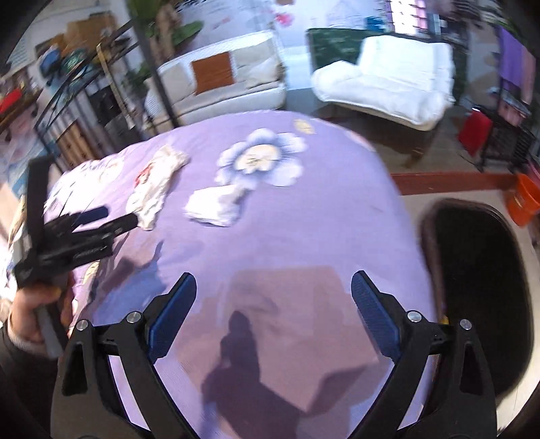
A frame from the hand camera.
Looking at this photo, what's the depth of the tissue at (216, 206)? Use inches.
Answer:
9.7 in
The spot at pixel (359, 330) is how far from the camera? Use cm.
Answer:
12.4 cm
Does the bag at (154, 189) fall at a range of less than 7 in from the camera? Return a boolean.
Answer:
false
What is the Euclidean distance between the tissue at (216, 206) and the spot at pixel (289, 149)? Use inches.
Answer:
5.1 in
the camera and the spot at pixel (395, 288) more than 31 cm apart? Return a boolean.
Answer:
false
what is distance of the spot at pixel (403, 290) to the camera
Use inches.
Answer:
5.2 in
